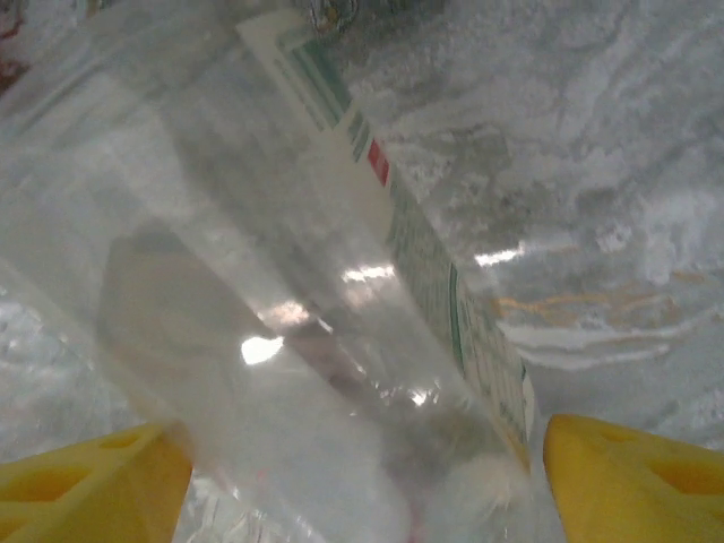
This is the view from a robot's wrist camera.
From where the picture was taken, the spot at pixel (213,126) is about 11 centimetres away.
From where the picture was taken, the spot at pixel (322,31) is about 10 centimetres away.
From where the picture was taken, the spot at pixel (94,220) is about 13 centimetres away.
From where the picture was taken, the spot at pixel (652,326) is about 14 centimetres away.
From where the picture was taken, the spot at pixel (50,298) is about 14 centimetres away.
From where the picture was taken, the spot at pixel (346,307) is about 14 centimetres away.
